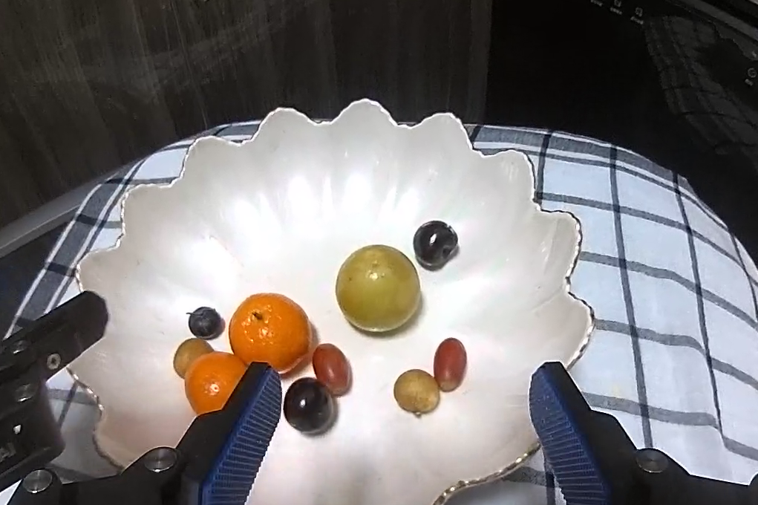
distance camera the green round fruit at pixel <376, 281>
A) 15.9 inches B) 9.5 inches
B

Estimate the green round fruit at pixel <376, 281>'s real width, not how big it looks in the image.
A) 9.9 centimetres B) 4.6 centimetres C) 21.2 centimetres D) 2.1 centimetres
B

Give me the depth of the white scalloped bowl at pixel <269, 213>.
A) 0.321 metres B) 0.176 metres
A

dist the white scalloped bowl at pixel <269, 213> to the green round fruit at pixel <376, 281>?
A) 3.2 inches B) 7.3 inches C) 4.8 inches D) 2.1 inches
C

